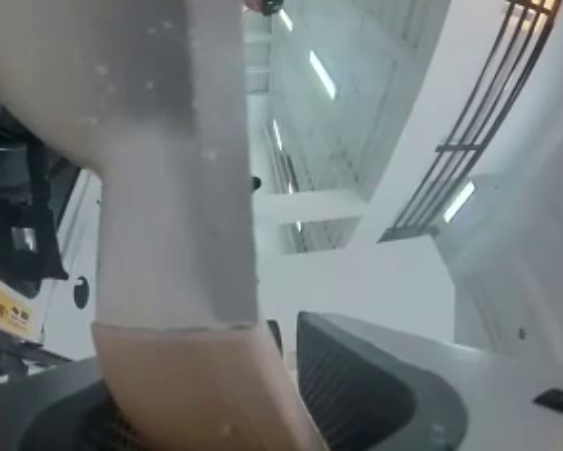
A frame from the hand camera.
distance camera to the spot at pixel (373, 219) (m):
3.39
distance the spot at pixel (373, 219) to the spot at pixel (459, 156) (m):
1.22
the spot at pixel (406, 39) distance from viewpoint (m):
2.23
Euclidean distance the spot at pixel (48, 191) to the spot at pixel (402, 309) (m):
3.72
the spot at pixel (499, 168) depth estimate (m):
3.38
